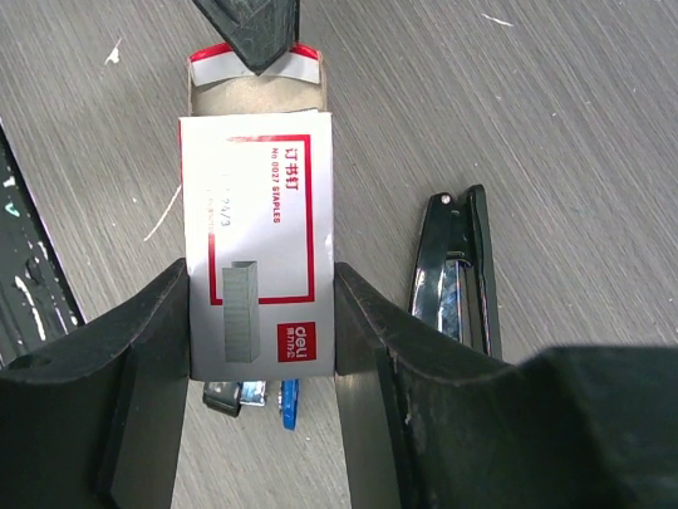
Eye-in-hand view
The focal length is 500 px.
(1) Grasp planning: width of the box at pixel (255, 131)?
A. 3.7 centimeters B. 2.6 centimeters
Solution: A. 3.7 centimeters
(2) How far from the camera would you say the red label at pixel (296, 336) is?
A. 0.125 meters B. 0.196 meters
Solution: A. 0.125 meters
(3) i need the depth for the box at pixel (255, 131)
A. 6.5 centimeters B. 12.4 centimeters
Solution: B. 12.4 centimeters
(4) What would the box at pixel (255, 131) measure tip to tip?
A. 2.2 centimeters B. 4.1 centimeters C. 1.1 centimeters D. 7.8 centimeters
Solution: D. 7.8 centimeters
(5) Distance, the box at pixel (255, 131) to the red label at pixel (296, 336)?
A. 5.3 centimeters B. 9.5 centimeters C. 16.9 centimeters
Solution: A. 5.3 centimeters
